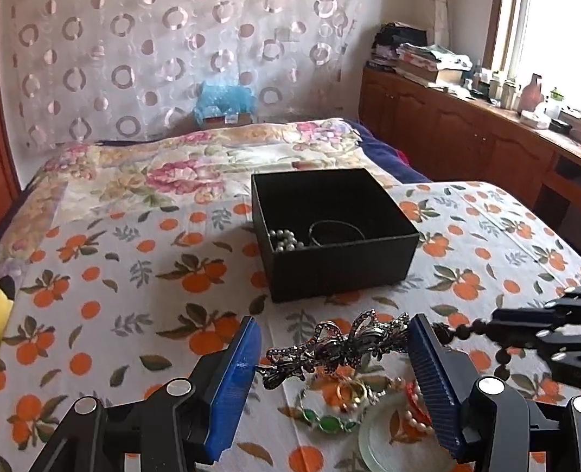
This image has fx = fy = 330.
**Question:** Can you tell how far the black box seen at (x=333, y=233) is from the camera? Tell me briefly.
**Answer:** Depth: 34.5 cm.

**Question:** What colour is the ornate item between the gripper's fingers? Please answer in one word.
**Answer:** Silver

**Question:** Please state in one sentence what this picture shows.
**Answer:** The picture shows a gripper with blue-lined fingers around a shiny silver ornament, above a surface covered with an orange-print cloth.

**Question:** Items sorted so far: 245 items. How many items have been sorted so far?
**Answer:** A total of 245 items have been sorted so far.

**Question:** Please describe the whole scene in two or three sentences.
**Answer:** An open black box and several pieces of jewellery rest on a white cloth printed with orange fruit and leaves, while a gripper is positioned around a silver ornament in the foreground. Behind them are a floral fabric and a pale curtain patterned with rings. A wooden cabinet with various items on top stands along the right side of the room.

